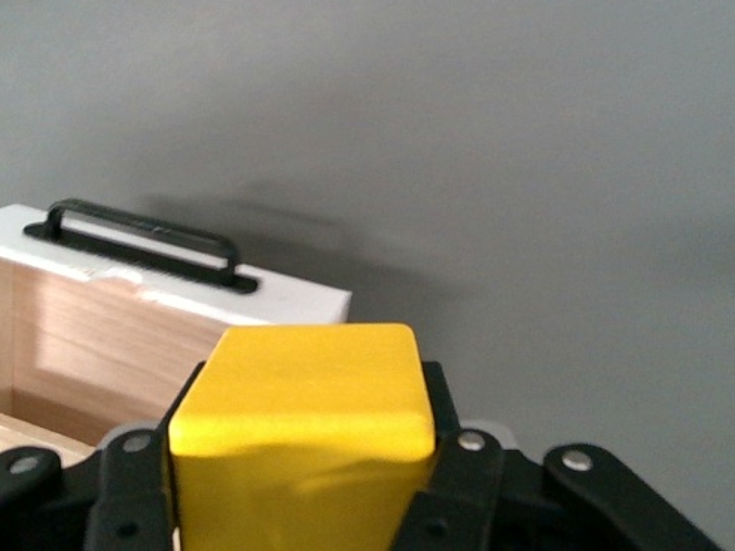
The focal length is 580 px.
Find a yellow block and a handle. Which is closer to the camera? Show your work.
Yellow block: at (302, 440), depth ≈ 10.3 cm
Handle: at (153, 230), depth ≈ 43.0 cm
Comparison: 10.3 < 43.0
Closer to the camera: yellow block
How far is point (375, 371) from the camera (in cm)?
12.2
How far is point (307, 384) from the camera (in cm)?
11.6
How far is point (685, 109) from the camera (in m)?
0.459
